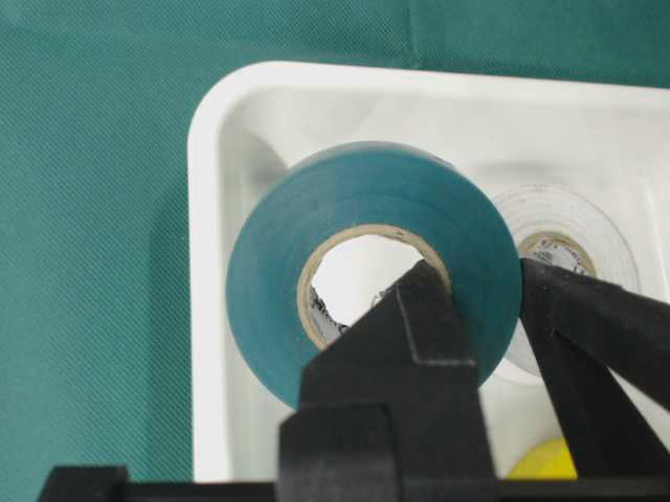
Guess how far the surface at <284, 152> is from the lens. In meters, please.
0.249

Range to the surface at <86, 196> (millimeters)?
243

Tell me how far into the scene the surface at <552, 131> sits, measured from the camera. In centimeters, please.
26.0

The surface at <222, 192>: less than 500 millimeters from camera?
Yes

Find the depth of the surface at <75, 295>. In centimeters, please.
23.4

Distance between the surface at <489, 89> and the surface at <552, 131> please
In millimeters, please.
39

